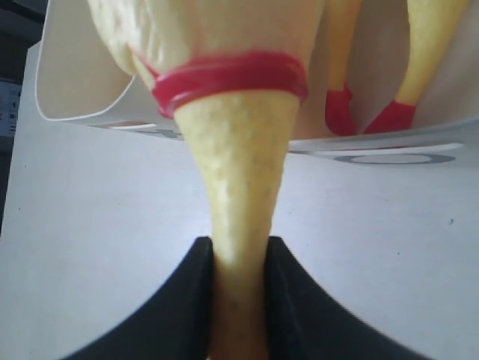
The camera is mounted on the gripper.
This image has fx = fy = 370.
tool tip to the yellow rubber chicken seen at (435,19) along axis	101 millimetres
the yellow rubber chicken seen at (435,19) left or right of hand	Right
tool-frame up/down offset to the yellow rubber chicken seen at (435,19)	Up: 75 millimetres
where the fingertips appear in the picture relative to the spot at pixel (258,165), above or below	Below
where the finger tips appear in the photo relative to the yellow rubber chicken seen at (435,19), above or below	Below
